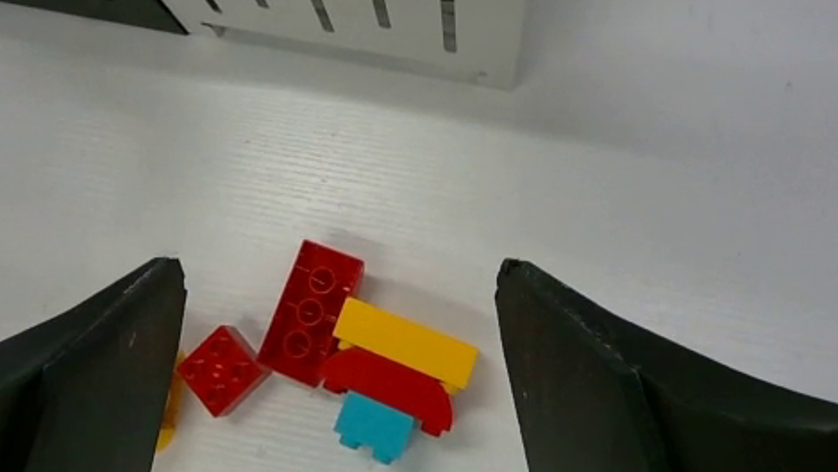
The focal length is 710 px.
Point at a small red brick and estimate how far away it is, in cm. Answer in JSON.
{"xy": [220, 372], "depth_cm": 33.6}
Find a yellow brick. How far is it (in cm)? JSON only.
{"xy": [406, 345], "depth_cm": 31.3}
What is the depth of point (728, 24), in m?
0.354
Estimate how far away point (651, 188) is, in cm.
34.0
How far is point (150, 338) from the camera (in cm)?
12.7
